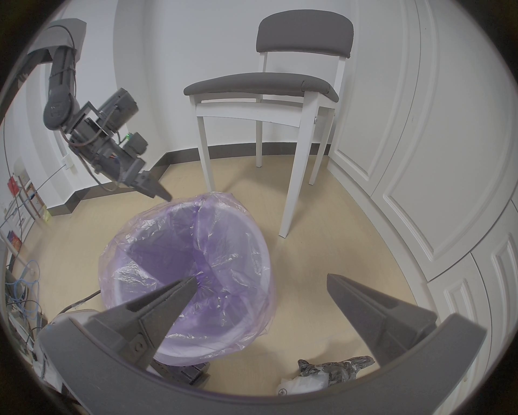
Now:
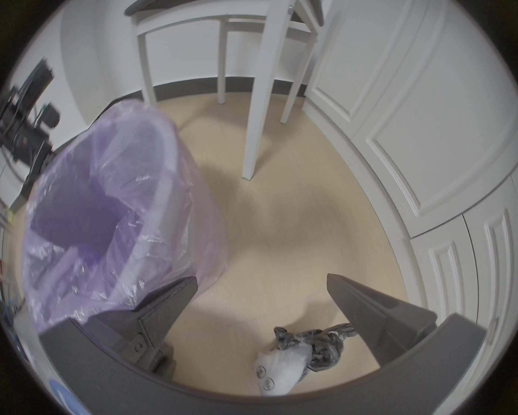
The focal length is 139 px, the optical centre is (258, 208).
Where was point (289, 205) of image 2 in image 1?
[316, 259]
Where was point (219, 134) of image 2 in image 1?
[259, 196]
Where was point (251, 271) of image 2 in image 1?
[283, 312]
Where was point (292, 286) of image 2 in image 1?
[317, 327]
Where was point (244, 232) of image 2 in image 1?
[279, 281]
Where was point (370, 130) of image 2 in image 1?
[385, 187]
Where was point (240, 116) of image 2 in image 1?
[275, 180]
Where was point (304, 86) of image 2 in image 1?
[328, 146]
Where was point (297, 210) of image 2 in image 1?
[324, 263]
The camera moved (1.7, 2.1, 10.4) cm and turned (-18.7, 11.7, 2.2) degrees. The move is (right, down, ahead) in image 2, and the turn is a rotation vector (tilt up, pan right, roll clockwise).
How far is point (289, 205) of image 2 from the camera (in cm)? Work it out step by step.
Match in image 1: (316, 259)
Lens distortion: small
Corrected for the turn = (316, 259) rotated by (18.7, -11.7, -2.2) degrees = (283, 208)
Shift in x = 283 − 289 = -6 px, too small to triangulate
Depth by eye ≈ 36.8 cm
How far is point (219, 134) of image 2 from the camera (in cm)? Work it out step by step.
Match in image 1: (259, 196)
Lens distortion: too large to triangulate
Depth by eye ≈ 45.7 cm
